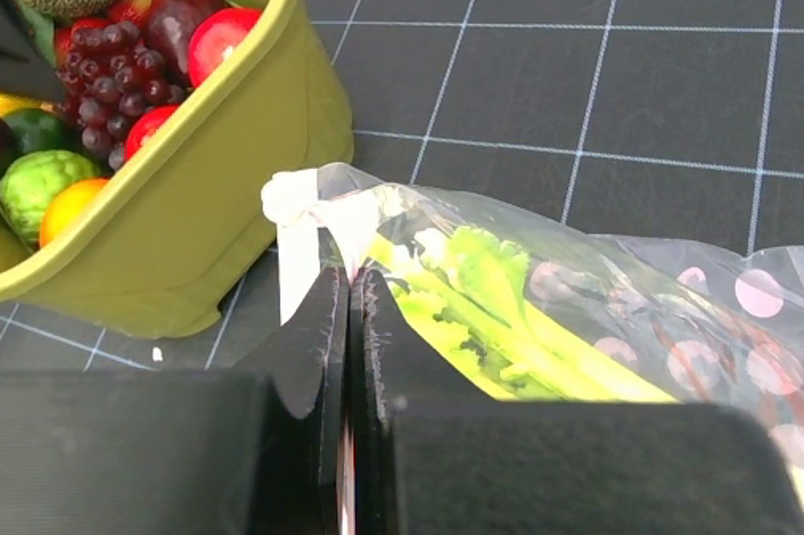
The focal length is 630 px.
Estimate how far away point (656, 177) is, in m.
0.386
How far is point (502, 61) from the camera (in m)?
0.466
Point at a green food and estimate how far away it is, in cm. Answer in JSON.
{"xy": [32, 182], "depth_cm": 44.8}
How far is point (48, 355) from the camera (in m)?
0.488
